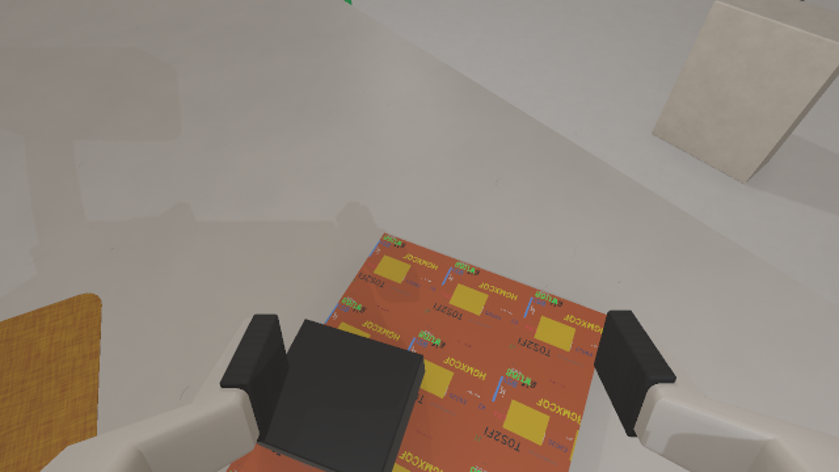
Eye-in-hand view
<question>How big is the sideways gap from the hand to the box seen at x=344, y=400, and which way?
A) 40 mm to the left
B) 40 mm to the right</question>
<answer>A</answer>
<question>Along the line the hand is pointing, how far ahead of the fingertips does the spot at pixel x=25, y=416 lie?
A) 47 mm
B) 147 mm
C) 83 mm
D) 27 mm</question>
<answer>C</answer>
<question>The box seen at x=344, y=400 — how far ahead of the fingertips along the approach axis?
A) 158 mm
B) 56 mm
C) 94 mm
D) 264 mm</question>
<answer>B</answer>
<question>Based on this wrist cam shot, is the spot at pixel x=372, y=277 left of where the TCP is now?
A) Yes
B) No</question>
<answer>A</answer>
